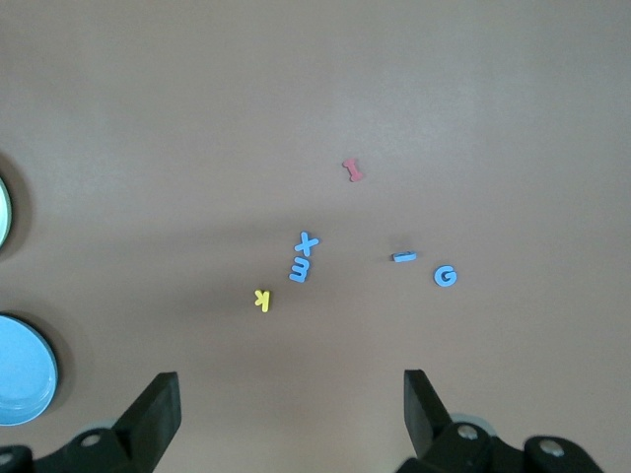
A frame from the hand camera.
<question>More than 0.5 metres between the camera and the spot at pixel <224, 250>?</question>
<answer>Yes</answer>
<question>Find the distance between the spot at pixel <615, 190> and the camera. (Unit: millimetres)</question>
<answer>538 millimetres</answer>
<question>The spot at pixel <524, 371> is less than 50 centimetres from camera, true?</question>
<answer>No</answer>
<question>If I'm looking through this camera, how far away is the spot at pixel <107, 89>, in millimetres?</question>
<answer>561 millimetres</answer>
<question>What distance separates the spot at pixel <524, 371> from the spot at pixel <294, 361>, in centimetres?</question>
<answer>36.4 centimetres</answer>
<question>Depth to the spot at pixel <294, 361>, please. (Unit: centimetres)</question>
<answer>62.0 centimetres</answer>
